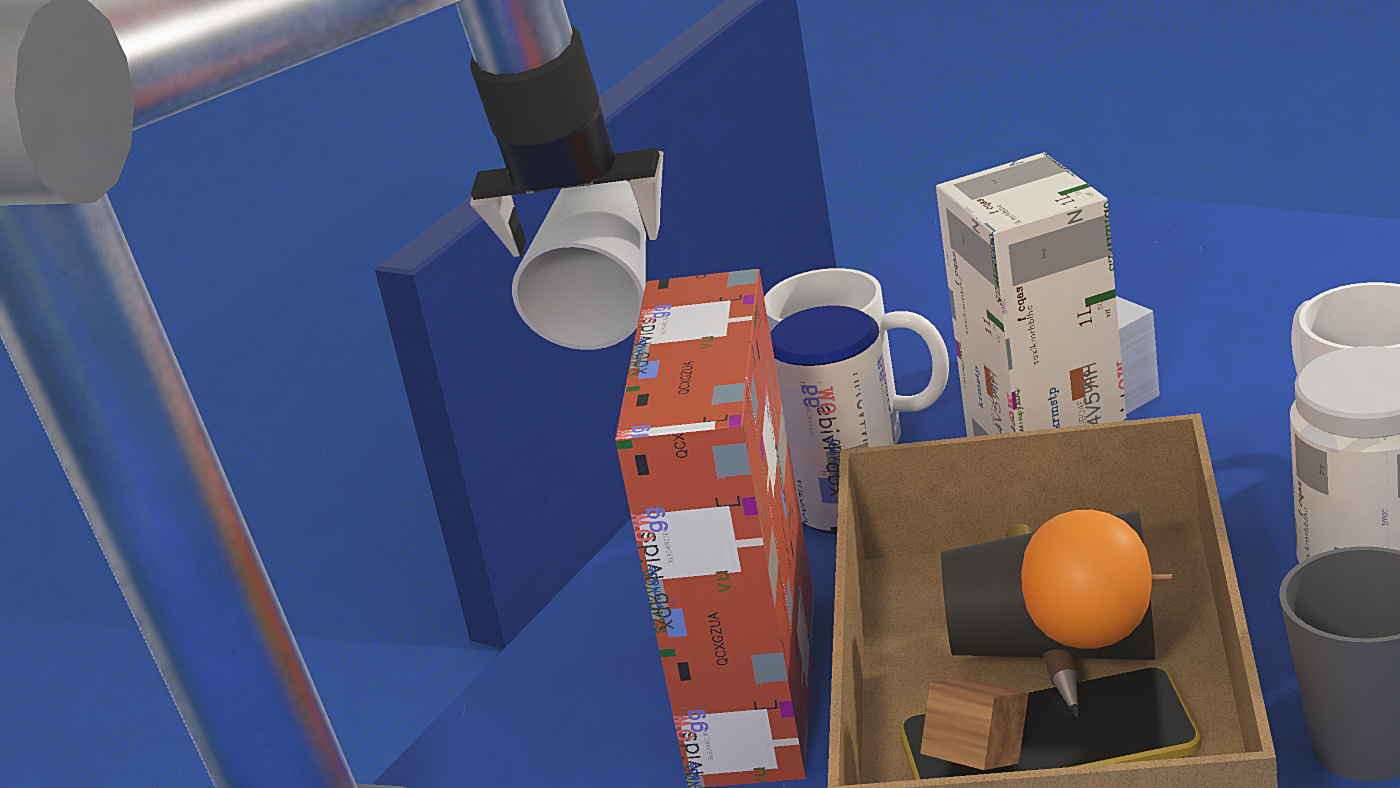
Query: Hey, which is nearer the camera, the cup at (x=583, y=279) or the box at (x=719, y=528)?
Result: box
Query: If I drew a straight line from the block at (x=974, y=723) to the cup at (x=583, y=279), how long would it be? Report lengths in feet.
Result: 1.3
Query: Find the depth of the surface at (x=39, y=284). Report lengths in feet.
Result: 2.7
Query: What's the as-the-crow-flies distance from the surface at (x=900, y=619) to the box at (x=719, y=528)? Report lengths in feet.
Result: 0.7
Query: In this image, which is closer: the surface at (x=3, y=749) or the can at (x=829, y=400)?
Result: can at (x=829, y=400)
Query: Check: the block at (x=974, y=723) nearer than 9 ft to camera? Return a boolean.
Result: True
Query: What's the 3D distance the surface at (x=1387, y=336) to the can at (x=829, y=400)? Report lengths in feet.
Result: 1.1
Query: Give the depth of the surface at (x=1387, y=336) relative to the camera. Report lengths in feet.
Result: 4.4
